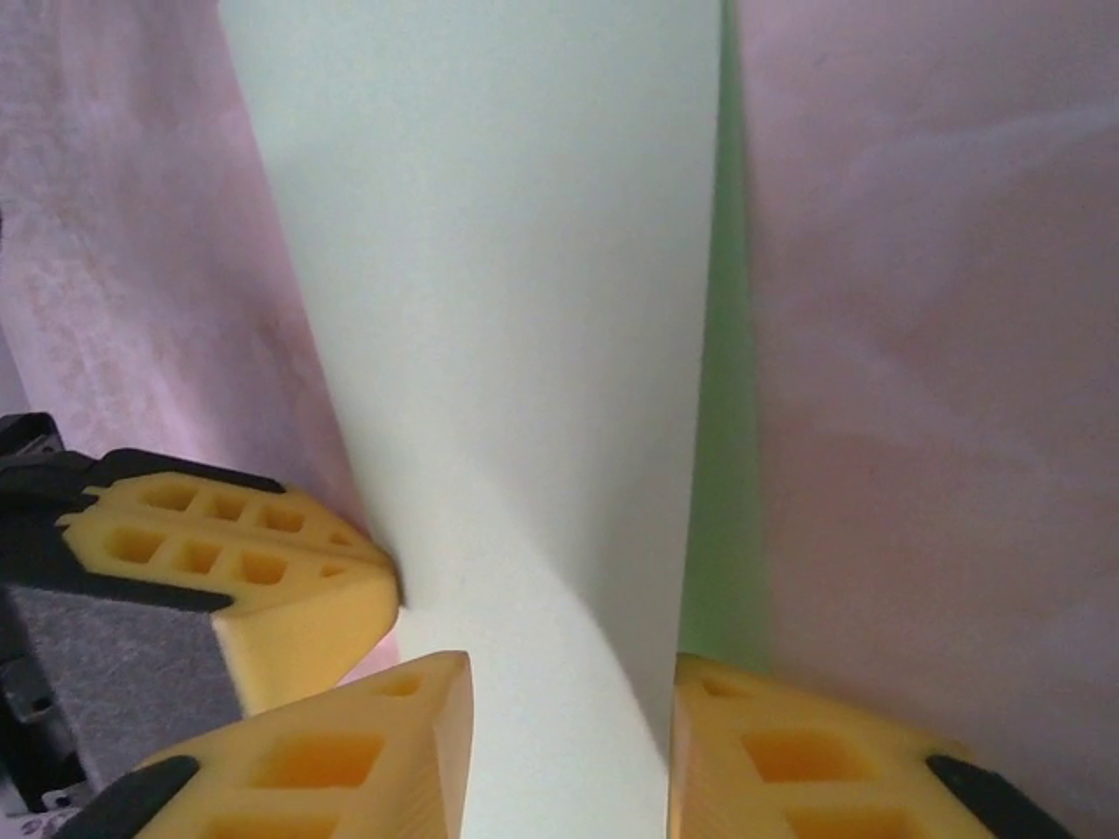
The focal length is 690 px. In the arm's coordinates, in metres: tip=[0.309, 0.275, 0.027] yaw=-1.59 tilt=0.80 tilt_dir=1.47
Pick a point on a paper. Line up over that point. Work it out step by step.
Paper: at (492, 170)
Going straight down, the gripper lands at: (638, 633)
Error right in the picture ≈ -0.029 m
Error up in the picture ≈ 0.065 m
Picture right, in the arm's axes = (cos(yaw), sin(yaw)) = (cos(-1.59), sin(-1.59)) = (-0.019, -1.000)
Picture up, in the arm's axes = (-sin(yaw), cos(yaw)) = (1.000, -0.019)
Move = error right × picture right + error up × picture up = -0.029 × (-0.019, -1.000) + 0.065 × (1.000, -0.019) = (0.066, 0.028) m
Goal = tip + move = (0.309, 0.275) + (0.066, 0.028) = (0.375, 0.303) m
Length of the move = √(0.066² + 0.028²) = 0.072 m
Lined up before moving (within 0.02 m)? 0.072 ≥ 0.02, so no
